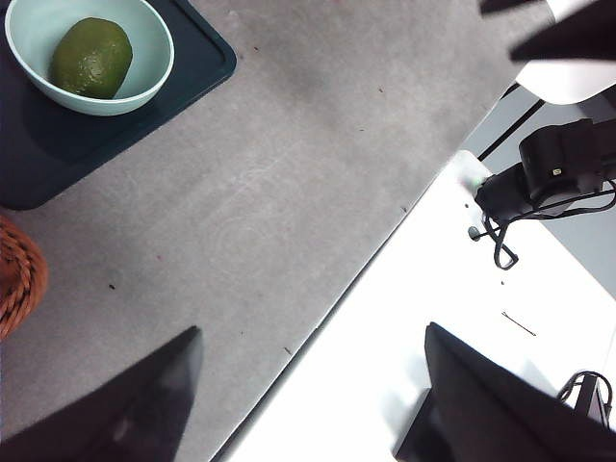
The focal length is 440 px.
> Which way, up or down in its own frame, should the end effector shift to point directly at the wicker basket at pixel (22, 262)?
down
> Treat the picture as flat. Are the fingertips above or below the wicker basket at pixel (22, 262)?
below
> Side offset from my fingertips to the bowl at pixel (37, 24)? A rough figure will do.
left: 226 millimetres
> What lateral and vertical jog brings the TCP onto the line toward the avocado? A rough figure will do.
left: 180 millimetres / up: 79 millimetres
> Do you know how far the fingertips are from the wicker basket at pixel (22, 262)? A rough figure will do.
approx. 242 millimetres
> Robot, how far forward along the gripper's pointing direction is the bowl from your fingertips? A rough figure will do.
approx. 285 millimetres
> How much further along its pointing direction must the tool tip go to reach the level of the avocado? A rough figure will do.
approx. 276 millimetres
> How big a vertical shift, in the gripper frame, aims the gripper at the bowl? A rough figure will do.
up: 105 millimetres
